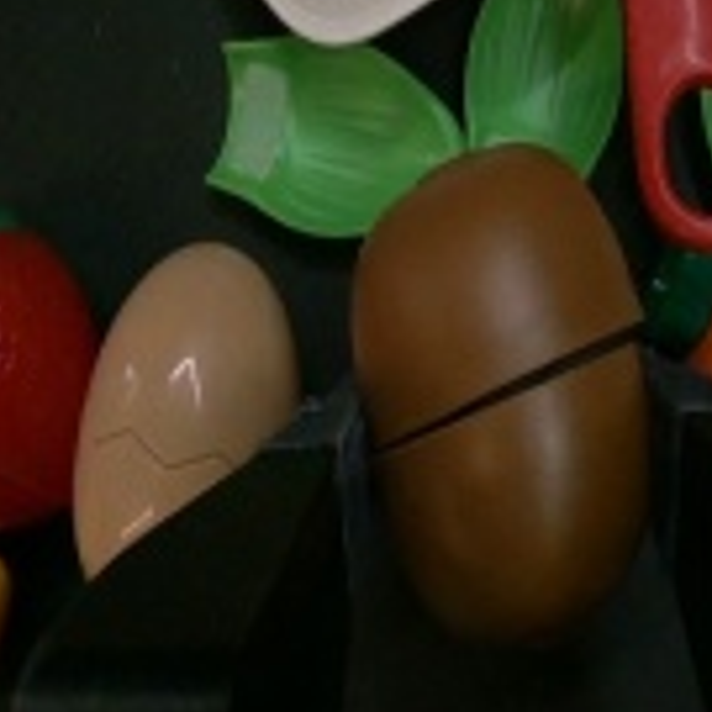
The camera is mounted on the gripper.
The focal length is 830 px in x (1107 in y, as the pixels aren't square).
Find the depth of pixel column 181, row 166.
19 centimetres
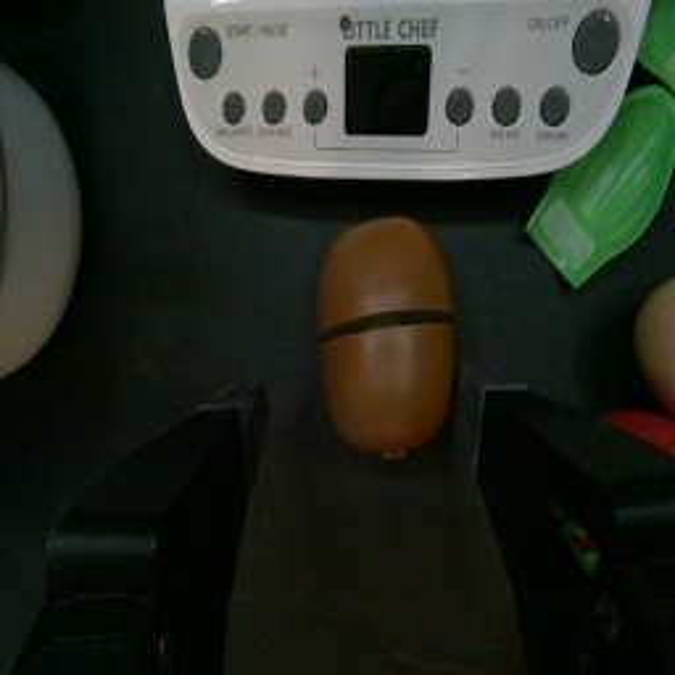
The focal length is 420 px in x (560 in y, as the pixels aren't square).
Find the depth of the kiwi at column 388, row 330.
13 centimetres
